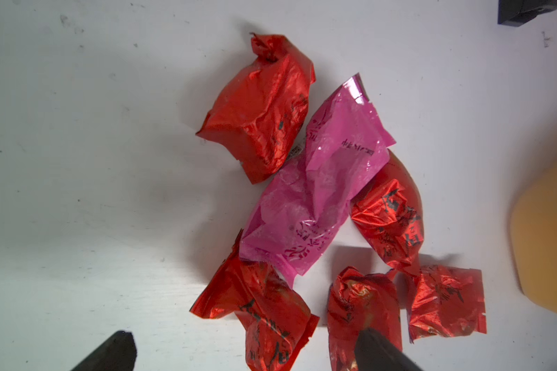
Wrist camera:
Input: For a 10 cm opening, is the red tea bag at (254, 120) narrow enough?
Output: Yes
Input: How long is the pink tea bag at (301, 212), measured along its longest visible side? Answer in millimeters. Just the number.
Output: 115
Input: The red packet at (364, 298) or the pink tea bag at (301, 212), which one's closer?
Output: pink tea bag
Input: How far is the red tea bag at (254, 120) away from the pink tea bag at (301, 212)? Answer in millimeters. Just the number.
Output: 55
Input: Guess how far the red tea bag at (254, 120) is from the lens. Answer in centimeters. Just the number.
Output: 13.0
